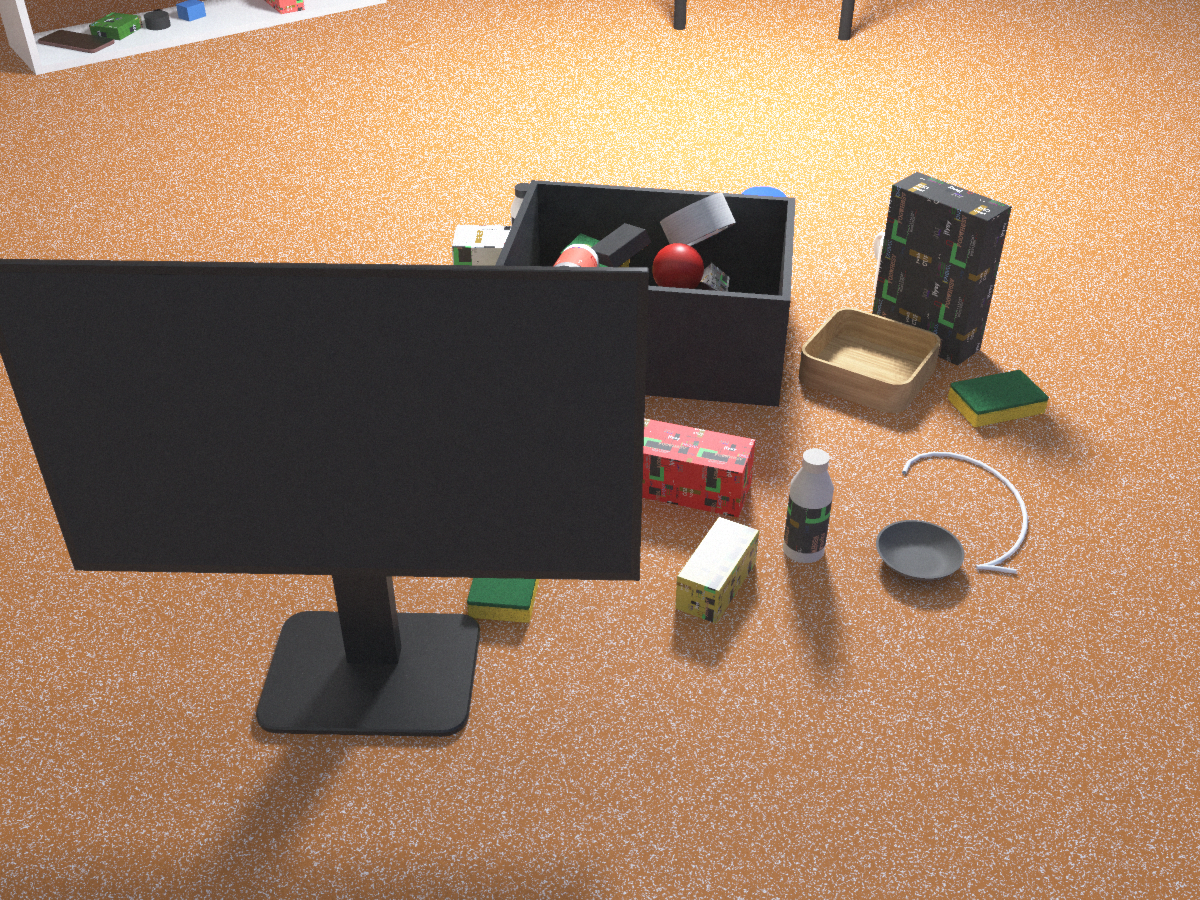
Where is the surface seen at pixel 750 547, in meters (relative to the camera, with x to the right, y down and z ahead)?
(0.173, 0.112, 1.453)

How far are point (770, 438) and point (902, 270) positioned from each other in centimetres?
34.9

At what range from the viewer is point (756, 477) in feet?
5.331

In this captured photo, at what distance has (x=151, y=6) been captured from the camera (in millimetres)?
3058

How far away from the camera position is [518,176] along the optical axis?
232.1cm

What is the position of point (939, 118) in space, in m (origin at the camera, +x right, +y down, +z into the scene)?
(0.682, -0.666, 2.536)

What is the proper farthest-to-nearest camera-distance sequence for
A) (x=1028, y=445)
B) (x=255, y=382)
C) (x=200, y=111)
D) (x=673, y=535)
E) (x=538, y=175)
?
1. (x=200, y=111)
2. (x=538, y=175)
3. (x=1028, y=445)
4. (x=673, y=535)
5. (x=255, y=382)

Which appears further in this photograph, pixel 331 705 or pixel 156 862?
pixel 331 705

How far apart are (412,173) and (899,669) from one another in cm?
139.3

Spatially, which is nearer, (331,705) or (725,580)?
(331,705)

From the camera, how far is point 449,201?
2.240 m

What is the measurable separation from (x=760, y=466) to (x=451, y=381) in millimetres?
633

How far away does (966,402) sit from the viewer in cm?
171.5

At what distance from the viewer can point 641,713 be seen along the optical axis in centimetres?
131.4

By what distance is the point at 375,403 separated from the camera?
3.714 feet

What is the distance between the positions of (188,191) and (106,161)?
0.224 m

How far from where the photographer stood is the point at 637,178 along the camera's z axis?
231.6cm
